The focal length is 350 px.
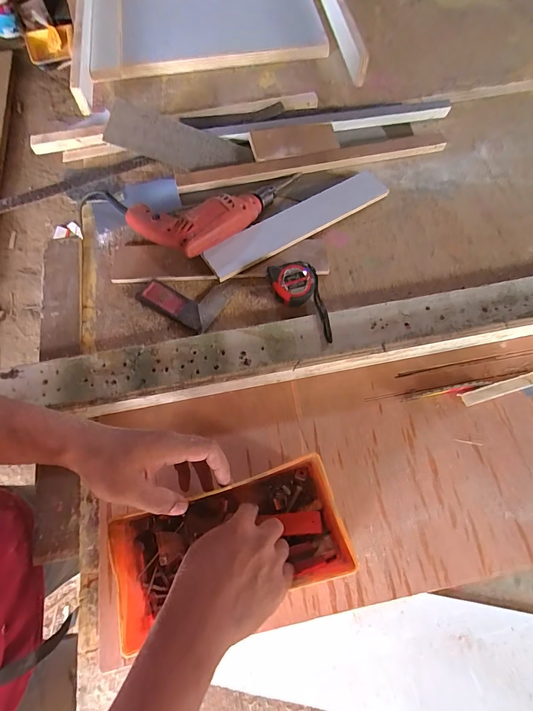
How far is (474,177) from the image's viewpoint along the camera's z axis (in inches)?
26.35

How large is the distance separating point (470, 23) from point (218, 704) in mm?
1408

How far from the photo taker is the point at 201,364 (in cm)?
51.4

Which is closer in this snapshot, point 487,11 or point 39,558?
point 39,558

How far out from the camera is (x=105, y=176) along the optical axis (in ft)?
2.193

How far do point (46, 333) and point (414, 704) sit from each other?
0.666 metres

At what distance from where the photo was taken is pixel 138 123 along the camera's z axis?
0.664m

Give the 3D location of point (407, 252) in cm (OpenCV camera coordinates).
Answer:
(24.5, -17.9, 60.5)

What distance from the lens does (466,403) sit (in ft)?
1.634

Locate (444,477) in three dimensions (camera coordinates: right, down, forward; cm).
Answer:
(23.3, 16.0, 45.6)

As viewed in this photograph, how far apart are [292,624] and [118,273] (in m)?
0.557

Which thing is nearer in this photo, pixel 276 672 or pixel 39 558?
pixel 276 672

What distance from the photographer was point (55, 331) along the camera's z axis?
544 mm

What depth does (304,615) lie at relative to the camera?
40.1 cm

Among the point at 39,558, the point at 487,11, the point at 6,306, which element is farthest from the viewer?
the point at 6,306

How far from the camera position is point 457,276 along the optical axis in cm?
58.6

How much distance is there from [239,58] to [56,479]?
0.895m

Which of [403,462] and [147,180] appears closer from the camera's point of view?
[403,462]

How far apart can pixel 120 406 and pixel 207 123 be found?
1.949ft

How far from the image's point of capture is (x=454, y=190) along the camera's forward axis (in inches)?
25.74

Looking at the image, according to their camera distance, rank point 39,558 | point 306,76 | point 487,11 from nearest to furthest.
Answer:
point 39,558 < point 306,76 < point 487,11

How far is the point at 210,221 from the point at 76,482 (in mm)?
429

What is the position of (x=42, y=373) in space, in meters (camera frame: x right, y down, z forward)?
(-0.321, 0.025, 0.500)
